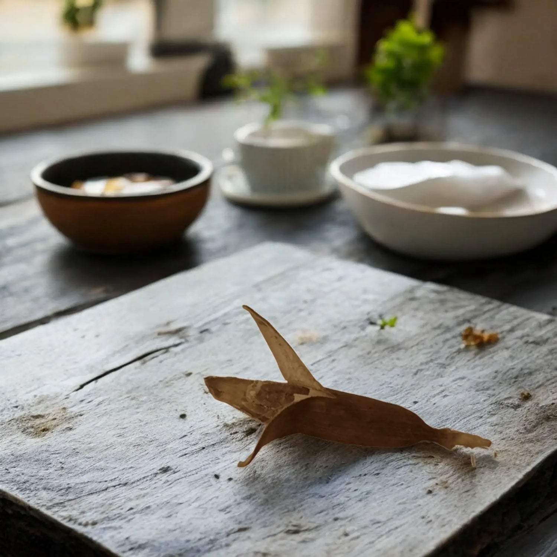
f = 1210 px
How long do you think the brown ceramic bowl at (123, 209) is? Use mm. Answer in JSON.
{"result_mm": 137}

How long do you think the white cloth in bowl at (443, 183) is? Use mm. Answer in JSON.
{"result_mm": 142}

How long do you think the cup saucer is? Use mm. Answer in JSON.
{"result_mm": 111}

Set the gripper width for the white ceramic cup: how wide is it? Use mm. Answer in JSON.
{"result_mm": 86}

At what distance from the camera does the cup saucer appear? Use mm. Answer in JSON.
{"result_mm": 1127}

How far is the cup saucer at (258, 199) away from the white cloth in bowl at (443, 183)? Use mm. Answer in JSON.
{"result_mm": 199}

